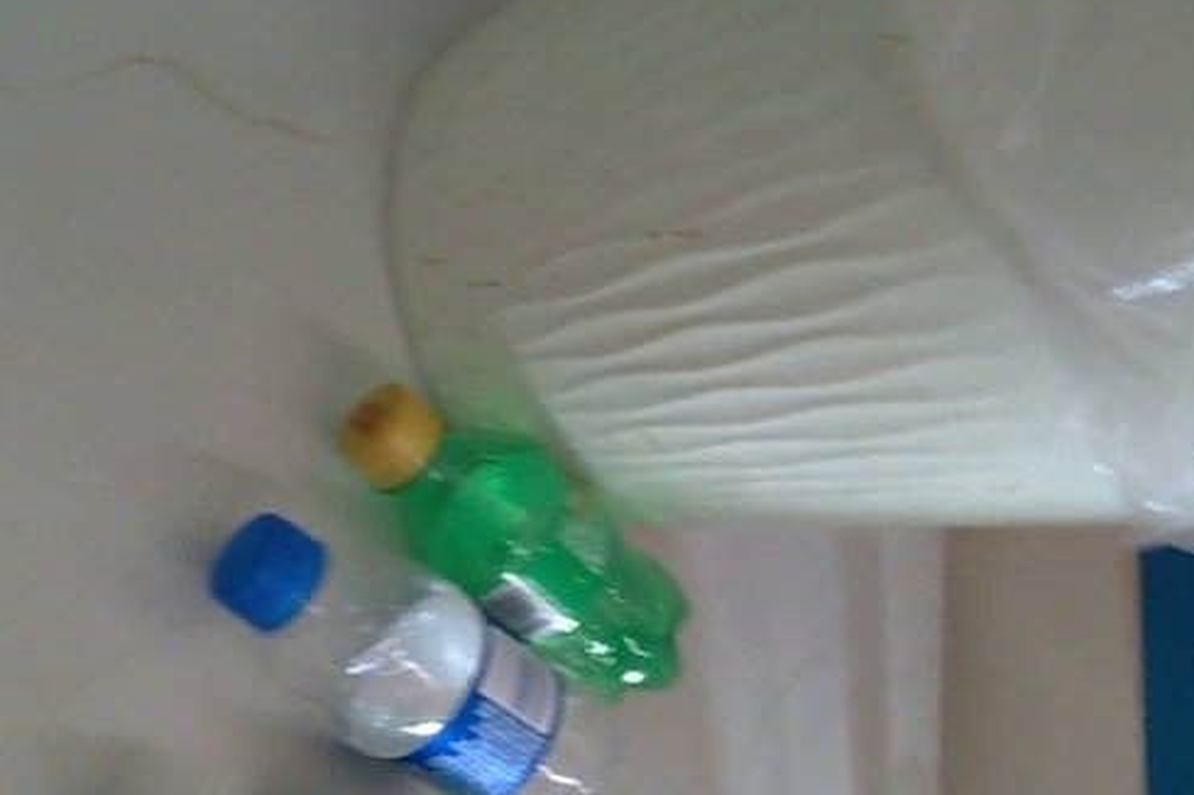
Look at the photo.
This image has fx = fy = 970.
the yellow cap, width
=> Around 2.8 centimetres
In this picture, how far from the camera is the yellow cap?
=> Around 28.9 centimetres
